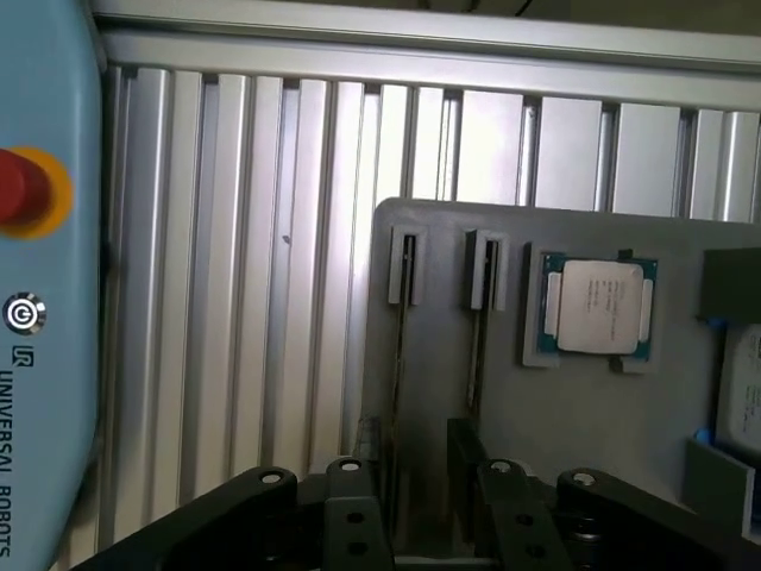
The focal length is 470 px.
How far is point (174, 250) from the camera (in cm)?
23.3
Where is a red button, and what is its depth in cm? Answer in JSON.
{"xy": [25, 184], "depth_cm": 17.2}
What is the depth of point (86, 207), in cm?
19.3
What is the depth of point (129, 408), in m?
0.234
